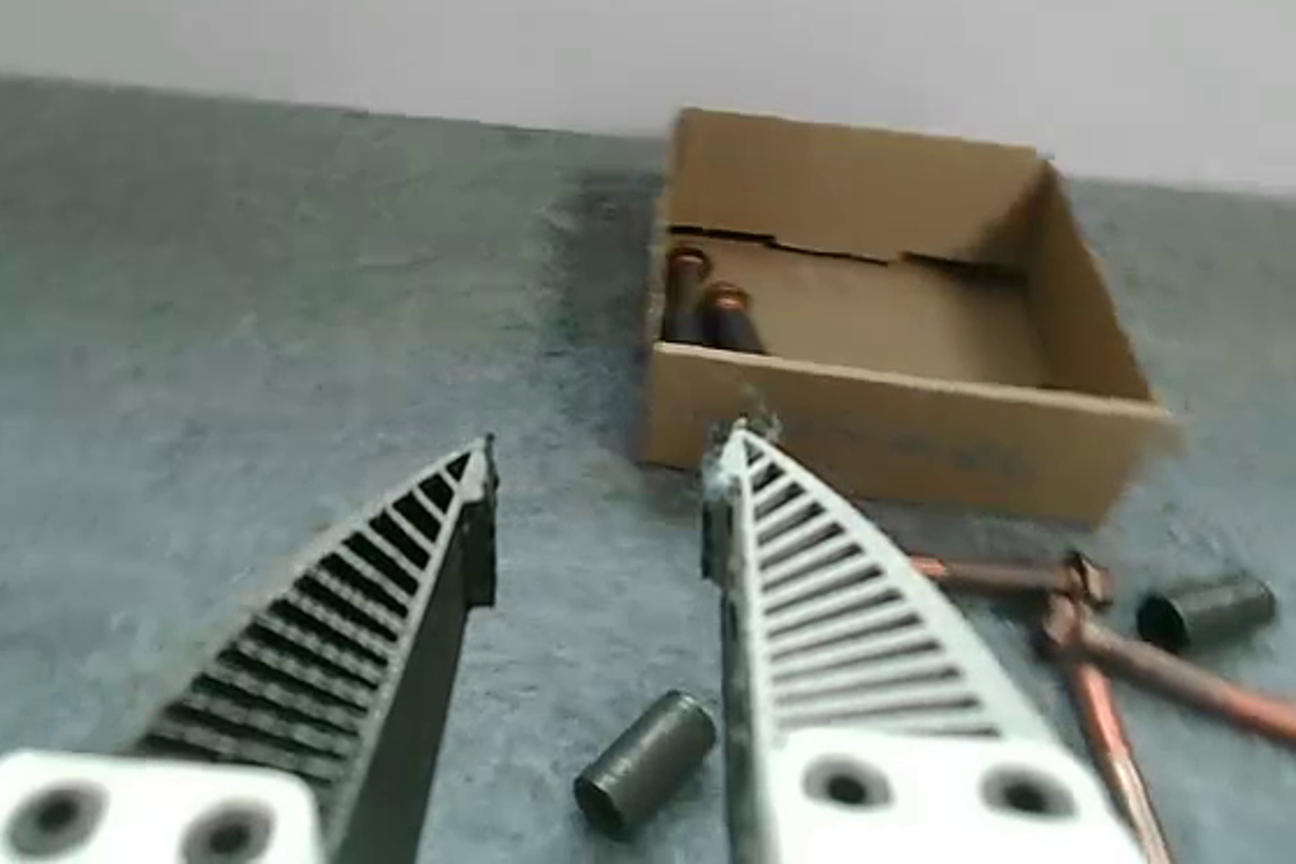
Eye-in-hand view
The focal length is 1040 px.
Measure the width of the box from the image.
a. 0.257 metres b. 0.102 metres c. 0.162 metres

c

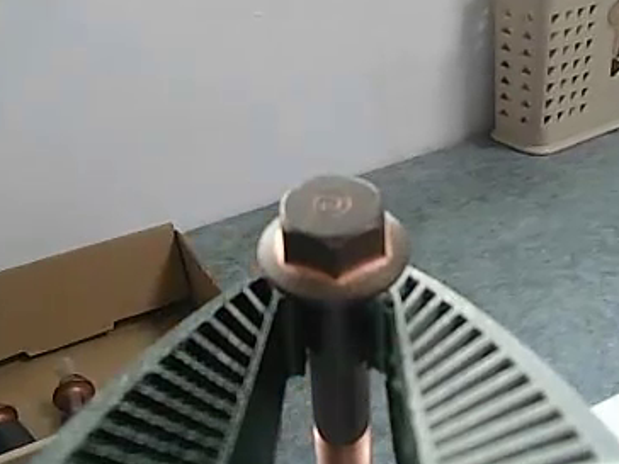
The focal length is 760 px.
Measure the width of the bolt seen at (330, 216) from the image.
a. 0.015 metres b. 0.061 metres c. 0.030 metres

a

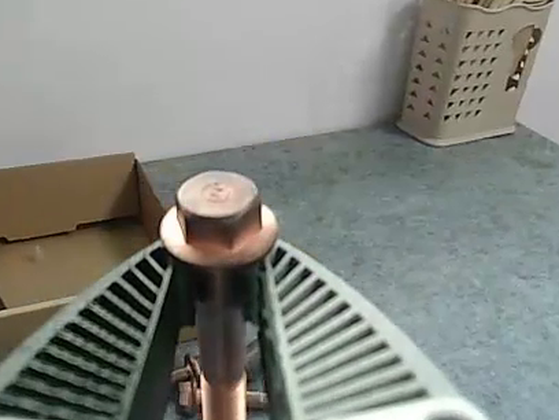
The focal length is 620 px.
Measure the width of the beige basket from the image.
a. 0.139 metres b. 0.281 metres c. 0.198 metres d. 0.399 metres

a

